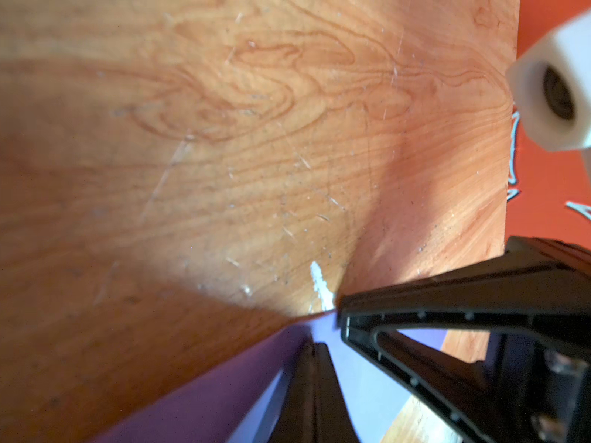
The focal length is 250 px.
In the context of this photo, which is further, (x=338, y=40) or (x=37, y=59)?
(x=338, y=40)

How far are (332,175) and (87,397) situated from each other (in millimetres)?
88

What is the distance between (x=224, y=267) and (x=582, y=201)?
532 mm

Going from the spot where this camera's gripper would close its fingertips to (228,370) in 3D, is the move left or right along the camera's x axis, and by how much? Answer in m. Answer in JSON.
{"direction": "left", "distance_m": 0.026}

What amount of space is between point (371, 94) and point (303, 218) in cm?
6.3

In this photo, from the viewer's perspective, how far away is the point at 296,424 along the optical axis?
0.202ft

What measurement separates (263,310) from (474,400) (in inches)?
3.84

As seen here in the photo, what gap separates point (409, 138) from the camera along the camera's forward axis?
135 mm

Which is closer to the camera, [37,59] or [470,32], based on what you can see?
[37,59]

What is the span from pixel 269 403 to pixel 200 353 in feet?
0.12

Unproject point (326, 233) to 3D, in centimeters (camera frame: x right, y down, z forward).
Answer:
(1.3, 0.4, 9.8)

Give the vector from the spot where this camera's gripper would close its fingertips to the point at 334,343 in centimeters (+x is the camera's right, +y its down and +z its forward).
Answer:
(1.1, 0.2, 1.2)

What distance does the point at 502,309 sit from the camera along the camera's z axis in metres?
0.08

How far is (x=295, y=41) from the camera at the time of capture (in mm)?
79

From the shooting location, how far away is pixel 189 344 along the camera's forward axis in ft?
0.22

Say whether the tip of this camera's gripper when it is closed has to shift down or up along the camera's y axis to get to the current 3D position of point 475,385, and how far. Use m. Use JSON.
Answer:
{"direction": "down", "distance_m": 0.019}

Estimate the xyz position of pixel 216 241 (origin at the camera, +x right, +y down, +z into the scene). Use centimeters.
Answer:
(-2.1, 0.5, 6.9)

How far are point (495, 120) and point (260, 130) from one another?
30.5 cm

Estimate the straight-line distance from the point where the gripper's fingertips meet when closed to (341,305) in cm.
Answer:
2.3

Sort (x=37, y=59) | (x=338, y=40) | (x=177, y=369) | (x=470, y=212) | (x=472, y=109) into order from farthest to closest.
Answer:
(x=470, y=212) > (x=472, y=109) > (x=338, y=40) > (x=177, y=369) > (x=37, y=59)

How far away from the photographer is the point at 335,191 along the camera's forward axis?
99 millimetres

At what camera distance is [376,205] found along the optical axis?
0.393 ft

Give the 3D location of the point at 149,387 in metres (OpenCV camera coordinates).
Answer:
(-0.035, 0.037, 0.063)

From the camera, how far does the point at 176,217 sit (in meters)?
0.06

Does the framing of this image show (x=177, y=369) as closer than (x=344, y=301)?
Yes

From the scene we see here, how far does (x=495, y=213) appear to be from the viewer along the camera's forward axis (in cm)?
30.1

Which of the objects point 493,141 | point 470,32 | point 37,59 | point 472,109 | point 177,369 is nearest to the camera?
point 37,59
